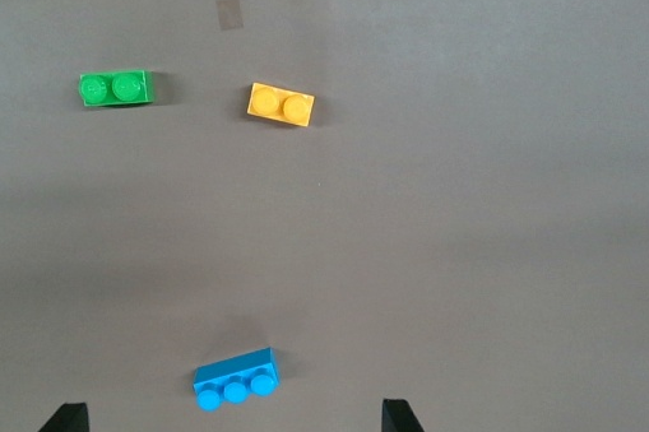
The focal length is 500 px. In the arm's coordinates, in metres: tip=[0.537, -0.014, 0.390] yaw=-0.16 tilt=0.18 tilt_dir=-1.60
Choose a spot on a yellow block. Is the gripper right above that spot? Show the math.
Yellow block: at (278, 103)
Where the gripper would land: (250, 187)
Offset right in the picture ~ 0.030 m
Offset up in the picture ~ 0.090 m
Picture right, in the arm's axes = (cos(yaw), sin(yaw)) = (cos(-0.16), sin(-0.16)) = (0.987, -0.159)
Picture up, in the arm's axes = (-sin(yaw), cos(yaw)) = (0.159, 0.987)
Move = offset right * picture right + offset up * picture up = 0.030 * (0.987, -0.159) + 0.090 * (0.159, 0.987) = (0.044, 0.084) m
Goal = tip + move = (0.537, -0.014) + (0.044, 0.084) = (0.581, 0.070) m
Distance to move = sqrt(0.044**2 + 0.084**2) = 0.095 m
Lined up (within 0.02 m)? 0.095 >= 0.02, so no
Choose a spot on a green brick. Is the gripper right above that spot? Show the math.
Green brick: at (100, 87)
Where the gripper would land: (250, 187)
Offset right in the picture ~ -0.139 m
Offset up in the picture ~ 0.109 m
Picture right, in the arm's axes = (cos(yaw), sin(yaw)) = (cos(-0.16), sin(-0.16)) = (0.987, -0.159)
Picture up, in the arm's axes = (-sin(yaw), cos(yaw)) = (0.159, 0.987)
Move = offset right * picture right + offset up * picture up = -0.139 * (0.987, -0.159) + 0.109 * (0.159, 0.987) = (-0.120, 0.130) m
Goal = tip + move = (0.537, -0.014) + (-0.120, 0.130) = (0.417, 0.116) m
Distance to move = sqrt((-0.120)**2 + 0.130**2) = 0.177 m
Lined up (within 0.02 m)? 0.177 >= 0.02, so no
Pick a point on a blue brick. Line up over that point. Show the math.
Blue brick: at (230, 380)
Where the gripper would land: (250, 187)
Offset right in the picture ~ -0.029 m
Offset up in the picture ~ -0.216 m
Picture right, in the arm's axes = (cos(yaw), sin(yaw)) = (cos(-0.16), sin(-0.16)) = (0.987, -0.159)
Picture up, in the arm's axes = (-sin(yaw), cos(yaw)) = (0.159, 0.987)
Move = offset right * picture right + offset up * picture up = -0.029 * (0.987, -0.159) + (-0.216) * (0.159, 0.987) = (-0.063, -0.209) m
Goal = tip + move = (0.537, -0.014) + (-0.063, -0.209) = (0.474, -0.223) m
Distance to move = sqrt((-0.063)**2 + (-0.209)**2) = 0.218 m
Lined up before moving (within 0.02 m)? 0.218 >= 0.02, so no
